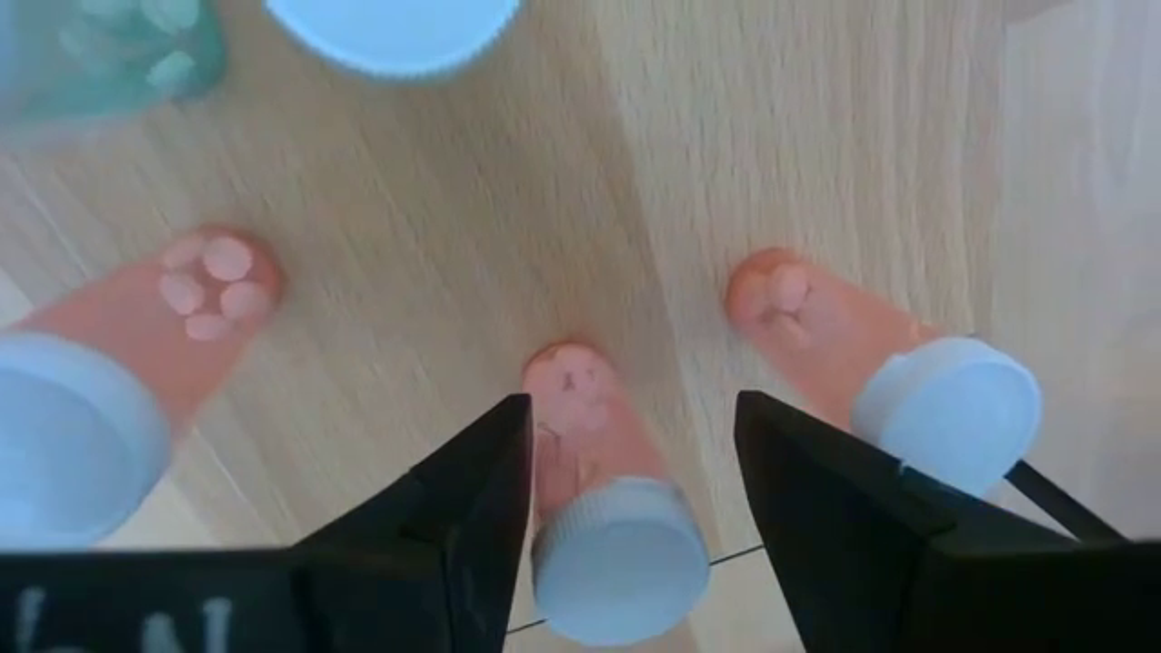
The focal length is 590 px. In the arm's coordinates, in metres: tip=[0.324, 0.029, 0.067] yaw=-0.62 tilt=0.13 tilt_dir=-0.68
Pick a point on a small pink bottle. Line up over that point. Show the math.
Small pink bottle: pixel (619, 546)
Spot straight below the gripper: (634, 425)
Gap right in the picture ≈ -0.009 m
Gap up in the picture ≈ 0.000 m
Picture right, in the arm's axes = (cos(yaw), sin(yaw)) = (cos(-0.62), sin(-0.62)) = (0.814, -0.581)
Picture up, in the arm's axes = (-sin(yaw), cos(yaw)) = (0.581, 0.814)
Move = gap right × picture right + gap up × picture up = -0.009 × (0.814, -0.581) + 0.000 × (0.581, 0.814) = (-0.007, 0.005) m
New position = tip + move = (0.324, 0.029) + (-0.007, 0.005) = (0.317, 0.034) m
Distance to move = √((-0.007)² + 0.005²) = 0.009 m
Lined up already (within 0.02 m)? 0.009 < 0.02, so yes
